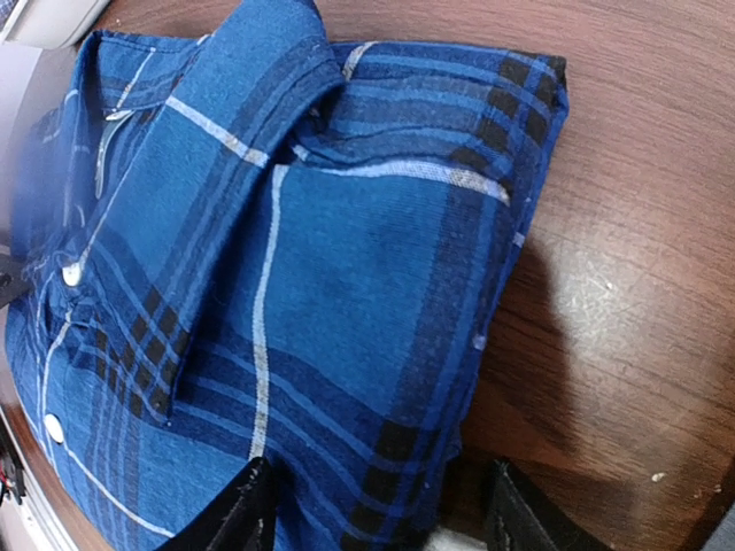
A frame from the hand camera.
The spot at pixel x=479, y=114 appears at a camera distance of 6.5 cm.
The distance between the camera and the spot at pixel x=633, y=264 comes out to 8.4 cm.
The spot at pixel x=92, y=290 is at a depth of 10.5 cm.
